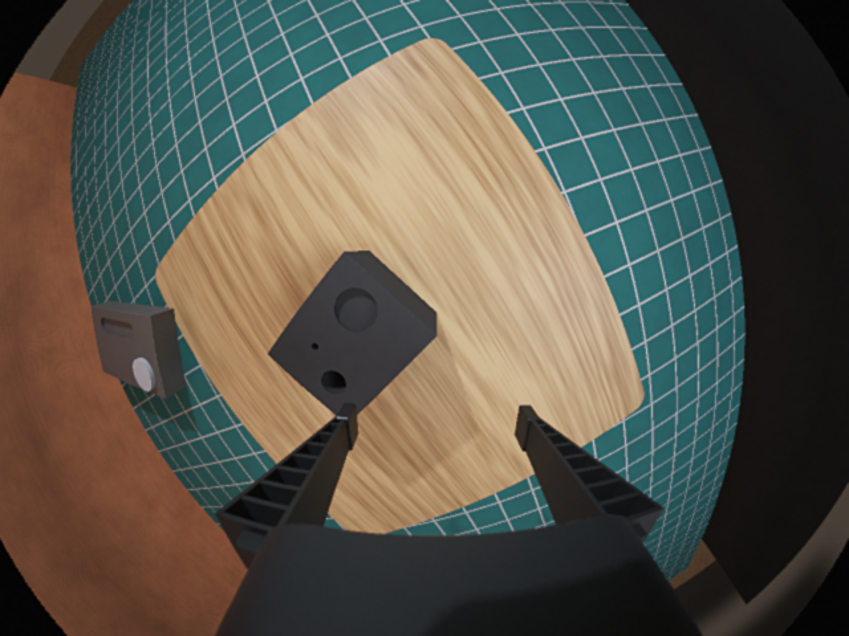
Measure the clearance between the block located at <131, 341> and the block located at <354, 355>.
0.17 m
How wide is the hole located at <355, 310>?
0.03 m
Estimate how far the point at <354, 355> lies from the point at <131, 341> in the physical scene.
0.29 m
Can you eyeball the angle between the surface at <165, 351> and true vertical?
0 deg
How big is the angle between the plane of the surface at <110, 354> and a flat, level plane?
0 deg
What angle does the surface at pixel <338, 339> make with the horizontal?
0 deg
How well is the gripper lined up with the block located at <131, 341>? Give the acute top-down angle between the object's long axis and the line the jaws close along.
3 deg
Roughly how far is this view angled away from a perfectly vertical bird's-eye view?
13 deg
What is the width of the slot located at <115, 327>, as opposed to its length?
0.02 m
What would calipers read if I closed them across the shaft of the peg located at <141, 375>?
0.04 m
